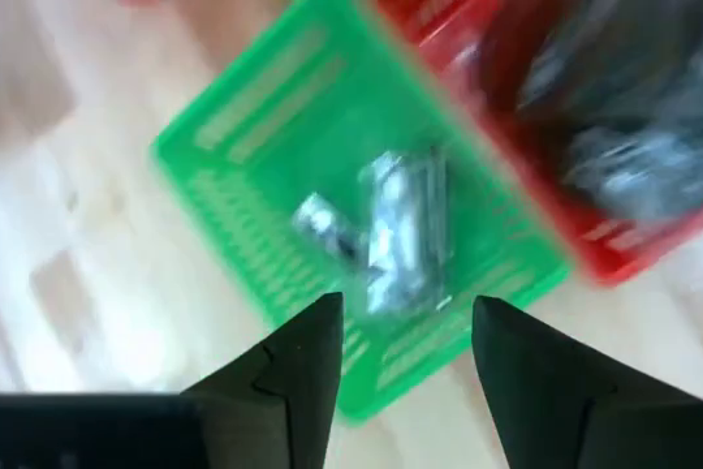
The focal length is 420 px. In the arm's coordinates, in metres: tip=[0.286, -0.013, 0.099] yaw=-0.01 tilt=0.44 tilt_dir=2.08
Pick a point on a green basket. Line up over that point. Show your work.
Green basket: at (251, 156)
Where the gripper would land: (434, 278)
Error right in the image ≈ -0.099 m
Error up in the image ≈ 0.063 m
Image right, in the arm's axes = (cos(yaw), sin(yaw)) = (cos(-0.01), sin(-0.01)) = (1.000, -0.010)
Image up, in the arm's axes = (-sin(yaw), cos(yaw)) = (0.010, 1.000)
Move = error right * image right + error up * image up = -0.099 * (1.000, -0.010) + 0.063 * (0.010, 1.000) = (-0.098, 0.064) m
New position = tip + move = (0.286, -0.013) + (-0.098, 0.064) = (0.188, 0.051) m
Distance to move = sqrt((-0.098)^2 + 0.064^2) = 0.117 m
Lined up before the move (within 0.02 m)? 0.117 >= 0.02, so no
